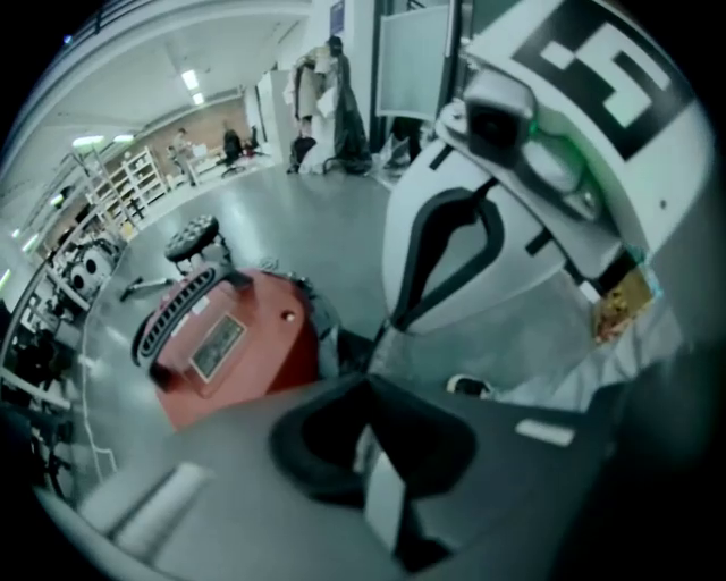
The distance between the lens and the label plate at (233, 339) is 5.1in.
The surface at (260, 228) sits 40.0in from the camera.
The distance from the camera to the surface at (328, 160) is 60.6in.
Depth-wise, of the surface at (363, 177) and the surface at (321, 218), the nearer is the surface at (321, 218).
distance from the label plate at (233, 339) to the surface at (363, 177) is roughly 71.6in
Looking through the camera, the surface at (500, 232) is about 3.3in away.
